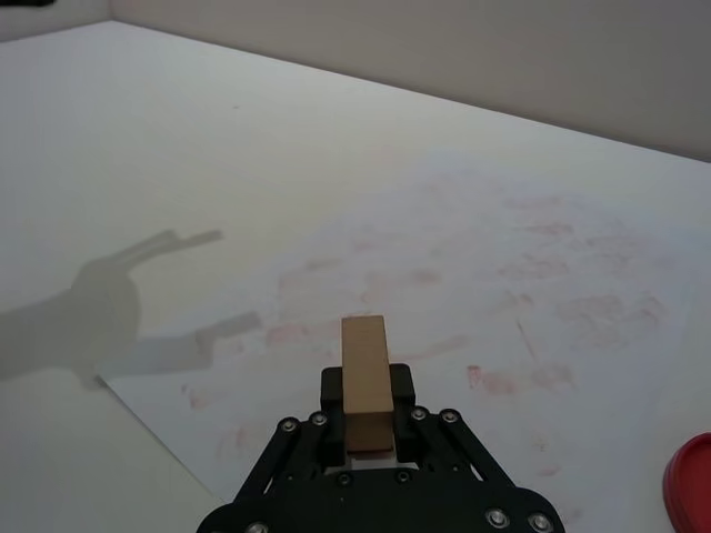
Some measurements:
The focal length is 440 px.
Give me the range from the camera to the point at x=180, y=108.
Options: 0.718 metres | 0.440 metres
0.440 metres

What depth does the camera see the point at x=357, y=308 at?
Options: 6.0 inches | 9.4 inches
9.4 inches

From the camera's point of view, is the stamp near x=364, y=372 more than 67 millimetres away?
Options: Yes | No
Yes

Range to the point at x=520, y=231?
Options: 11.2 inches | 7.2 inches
11.2 inches

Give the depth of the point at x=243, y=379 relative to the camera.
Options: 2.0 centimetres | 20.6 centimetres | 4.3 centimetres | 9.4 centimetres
20.6 centimetres

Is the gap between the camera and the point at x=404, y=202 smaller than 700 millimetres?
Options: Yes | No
Yes

